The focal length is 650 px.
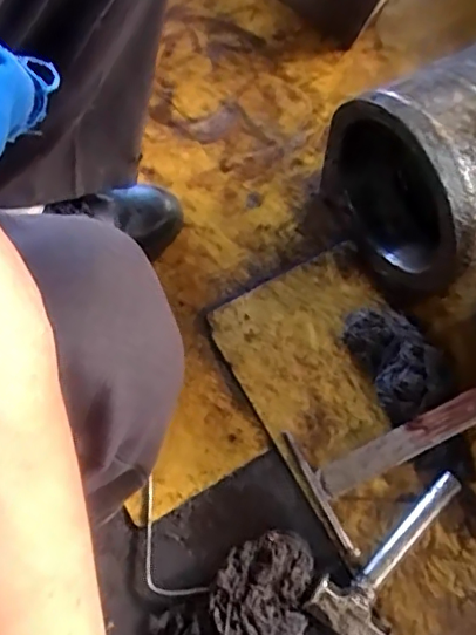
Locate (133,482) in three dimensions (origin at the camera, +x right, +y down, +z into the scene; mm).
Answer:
(-53, 84, 335)

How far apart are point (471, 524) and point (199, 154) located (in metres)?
0.539

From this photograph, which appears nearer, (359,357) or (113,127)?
(113,127)

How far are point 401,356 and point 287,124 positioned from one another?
32.9 cm

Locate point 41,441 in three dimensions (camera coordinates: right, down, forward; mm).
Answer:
(-67, 42, 223)

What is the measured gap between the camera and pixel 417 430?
0.726 meters

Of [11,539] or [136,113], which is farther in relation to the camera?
[136,113]

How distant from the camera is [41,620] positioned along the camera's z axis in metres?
0.237

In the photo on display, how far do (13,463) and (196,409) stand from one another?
532 millimetres

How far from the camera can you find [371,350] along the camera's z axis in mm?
753

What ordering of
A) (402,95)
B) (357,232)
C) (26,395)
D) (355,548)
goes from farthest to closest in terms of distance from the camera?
(357,232) > (355,548) > (402,95) > (26,395)

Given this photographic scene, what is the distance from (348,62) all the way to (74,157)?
16.19 inches

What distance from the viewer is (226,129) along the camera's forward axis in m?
0.827

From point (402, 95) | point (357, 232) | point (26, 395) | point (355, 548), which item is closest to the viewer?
point (26, 395)

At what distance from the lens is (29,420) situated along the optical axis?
21.7 centimetres

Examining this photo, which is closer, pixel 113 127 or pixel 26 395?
pixel 26 395

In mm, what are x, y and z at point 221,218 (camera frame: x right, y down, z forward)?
(-21, -122, 806)

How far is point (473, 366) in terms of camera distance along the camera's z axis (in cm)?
79.6

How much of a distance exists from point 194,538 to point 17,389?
53.8cm

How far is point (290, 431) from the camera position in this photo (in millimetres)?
742

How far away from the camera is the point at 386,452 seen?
2.377 feet

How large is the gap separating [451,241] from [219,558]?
1.335ft

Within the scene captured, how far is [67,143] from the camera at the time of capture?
2.052ft
